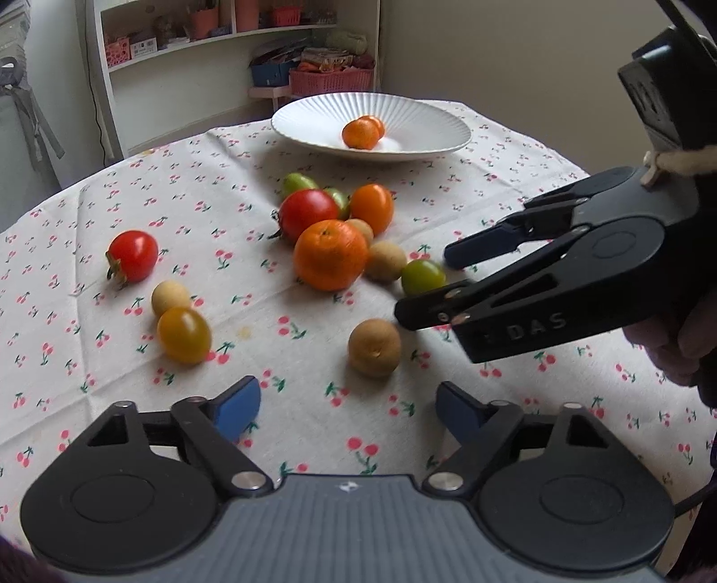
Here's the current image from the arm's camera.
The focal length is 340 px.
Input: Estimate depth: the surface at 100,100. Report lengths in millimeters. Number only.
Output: 611
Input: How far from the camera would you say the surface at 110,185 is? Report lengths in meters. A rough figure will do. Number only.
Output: 0.29
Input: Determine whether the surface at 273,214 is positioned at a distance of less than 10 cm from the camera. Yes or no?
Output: no
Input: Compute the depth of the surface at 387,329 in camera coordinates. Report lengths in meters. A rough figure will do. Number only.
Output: 0.16
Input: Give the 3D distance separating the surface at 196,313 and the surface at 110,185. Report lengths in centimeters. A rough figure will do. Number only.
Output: 27
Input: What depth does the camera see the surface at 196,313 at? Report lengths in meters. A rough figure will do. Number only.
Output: 0.16
